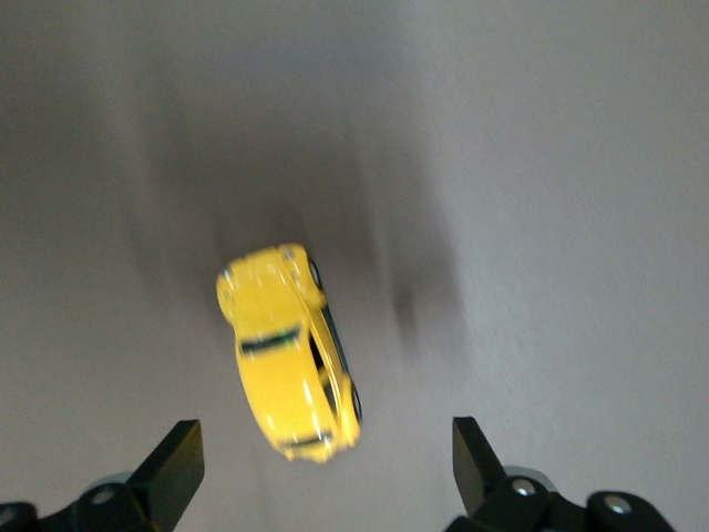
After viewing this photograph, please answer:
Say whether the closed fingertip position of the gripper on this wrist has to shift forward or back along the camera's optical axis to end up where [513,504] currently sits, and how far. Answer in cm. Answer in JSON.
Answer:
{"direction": "back", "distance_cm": 6.6}

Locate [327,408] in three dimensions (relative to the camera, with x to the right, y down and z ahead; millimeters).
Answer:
(-13, 59, 179)

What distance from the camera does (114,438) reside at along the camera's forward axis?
0.238 m

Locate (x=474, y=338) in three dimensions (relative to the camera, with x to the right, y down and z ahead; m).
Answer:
(0.057, 0.034, 0.208)

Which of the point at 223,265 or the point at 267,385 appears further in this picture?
the point at 223,265

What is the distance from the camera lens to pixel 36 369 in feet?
0.757

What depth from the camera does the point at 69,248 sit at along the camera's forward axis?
0.223 metres

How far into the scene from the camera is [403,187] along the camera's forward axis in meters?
0.200

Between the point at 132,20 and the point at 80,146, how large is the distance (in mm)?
66

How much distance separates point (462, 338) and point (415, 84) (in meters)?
0.121

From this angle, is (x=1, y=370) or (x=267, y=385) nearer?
(x=267, y=385)

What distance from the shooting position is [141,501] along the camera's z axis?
0.360 ft

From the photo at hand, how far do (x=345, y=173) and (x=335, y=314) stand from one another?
6.9cm

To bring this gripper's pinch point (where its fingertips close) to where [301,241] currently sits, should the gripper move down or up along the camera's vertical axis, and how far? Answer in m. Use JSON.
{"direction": "up", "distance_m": 0.073}

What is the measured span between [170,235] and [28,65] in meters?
0.105

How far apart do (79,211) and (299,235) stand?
0.381ft

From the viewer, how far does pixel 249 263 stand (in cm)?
18.7

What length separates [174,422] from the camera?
23.3cm

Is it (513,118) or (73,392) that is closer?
(513,118)

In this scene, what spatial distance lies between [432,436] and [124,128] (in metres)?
0.218

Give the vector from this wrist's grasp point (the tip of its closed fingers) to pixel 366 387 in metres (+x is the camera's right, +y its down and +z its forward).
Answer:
(0.015, 0.001, 0.053)

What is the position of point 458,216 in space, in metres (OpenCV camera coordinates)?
(0.047, -0.024, 0.200)

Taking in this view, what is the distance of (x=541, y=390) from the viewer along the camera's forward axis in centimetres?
20.8

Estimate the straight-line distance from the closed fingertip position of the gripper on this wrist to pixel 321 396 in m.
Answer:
0.016

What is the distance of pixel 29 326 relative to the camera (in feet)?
0.746
